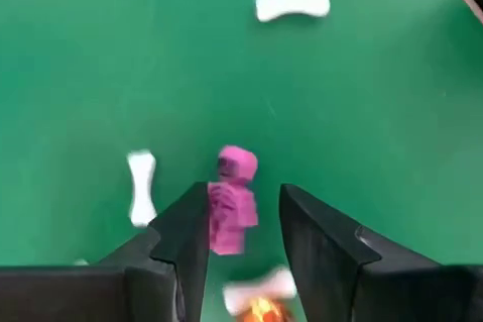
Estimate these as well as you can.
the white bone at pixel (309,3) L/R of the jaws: right
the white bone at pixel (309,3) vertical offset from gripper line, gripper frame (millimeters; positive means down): -62
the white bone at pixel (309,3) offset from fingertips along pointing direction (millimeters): 31
